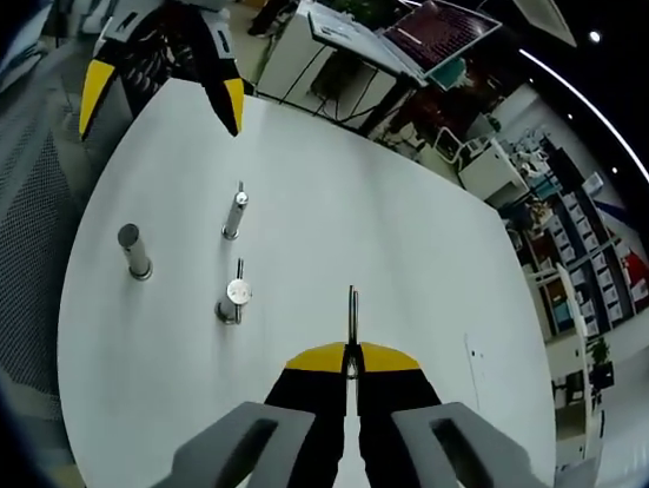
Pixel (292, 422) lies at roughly 5.2cm from the camera.
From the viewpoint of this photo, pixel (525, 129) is 365.8cm away.
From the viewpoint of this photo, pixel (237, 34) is 226.2cm away.
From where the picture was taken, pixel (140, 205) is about 21.6cm away.
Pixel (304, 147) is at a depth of 39.7cm.
